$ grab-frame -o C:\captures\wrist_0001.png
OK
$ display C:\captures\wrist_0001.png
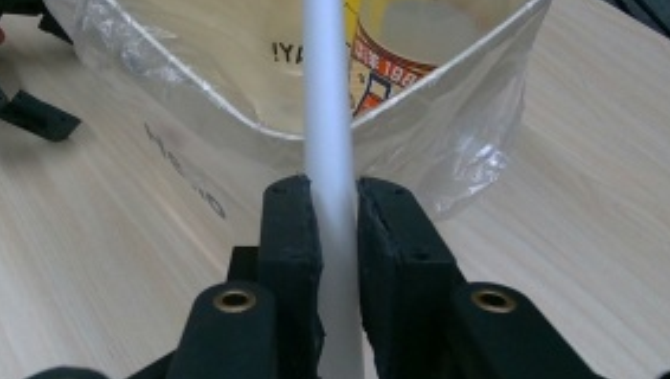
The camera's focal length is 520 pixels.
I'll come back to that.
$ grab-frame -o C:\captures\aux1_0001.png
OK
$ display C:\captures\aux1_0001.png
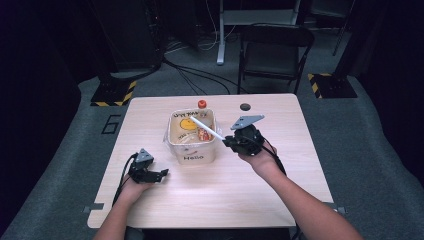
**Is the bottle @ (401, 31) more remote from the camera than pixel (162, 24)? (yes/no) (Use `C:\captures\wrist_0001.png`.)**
No

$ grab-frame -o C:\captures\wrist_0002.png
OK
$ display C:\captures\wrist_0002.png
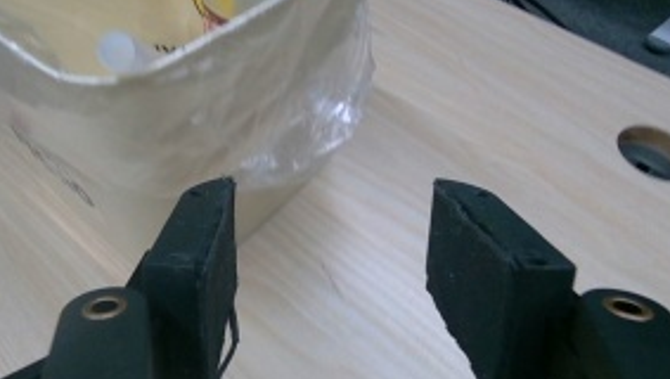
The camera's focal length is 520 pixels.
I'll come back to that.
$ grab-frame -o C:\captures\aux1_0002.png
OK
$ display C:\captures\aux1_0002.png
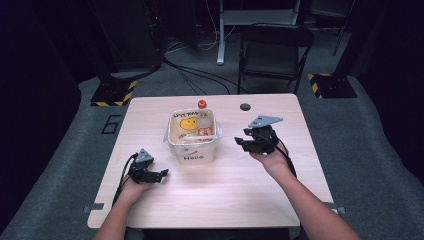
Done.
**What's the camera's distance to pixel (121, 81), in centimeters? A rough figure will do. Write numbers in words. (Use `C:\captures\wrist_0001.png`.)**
Seventeen centimetres

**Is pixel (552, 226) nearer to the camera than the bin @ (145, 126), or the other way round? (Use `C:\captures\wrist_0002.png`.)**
The bin @ (145, 126)

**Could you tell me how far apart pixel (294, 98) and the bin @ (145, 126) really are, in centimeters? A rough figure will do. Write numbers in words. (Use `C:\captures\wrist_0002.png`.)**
Eight centimetres

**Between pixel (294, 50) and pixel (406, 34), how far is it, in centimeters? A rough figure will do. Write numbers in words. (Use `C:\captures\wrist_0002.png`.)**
Twenty-three centimetres

